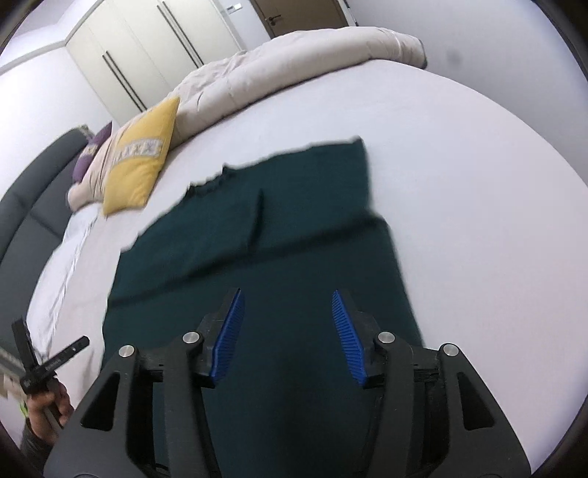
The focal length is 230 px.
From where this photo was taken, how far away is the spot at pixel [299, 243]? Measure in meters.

~0.262 meters

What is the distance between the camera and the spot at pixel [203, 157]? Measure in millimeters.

~622 millimeters

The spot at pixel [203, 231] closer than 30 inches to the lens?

Yes

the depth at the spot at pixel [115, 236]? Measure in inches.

~24.3 inches

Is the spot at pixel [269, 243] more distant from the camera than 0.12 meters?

Yes

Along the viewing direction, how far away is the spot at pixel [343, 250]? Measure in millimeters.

~235 millimeters

